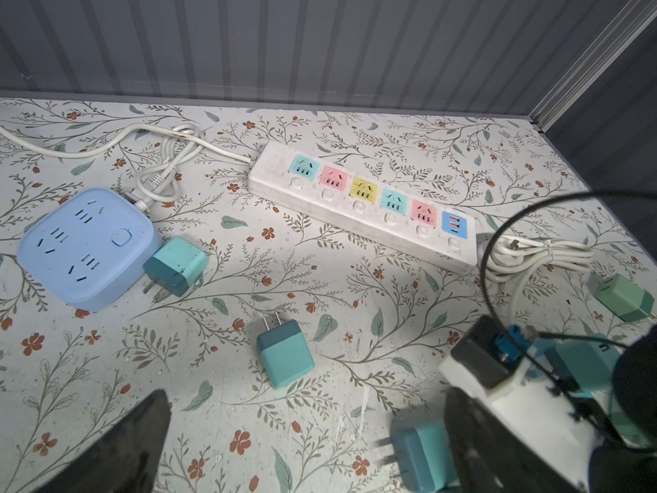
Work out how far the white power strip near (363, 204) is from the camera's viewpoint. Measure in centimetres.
34.9 centimetres
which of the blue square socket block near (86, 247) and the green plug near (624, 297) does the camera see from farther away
the green plug
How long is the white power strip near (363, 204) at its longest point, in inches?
11.7 inches
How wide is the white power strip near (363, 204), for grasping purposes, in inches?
3.1 inches
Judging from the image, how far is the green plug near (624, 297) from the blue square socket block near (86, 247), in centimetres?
62.5 centimetres
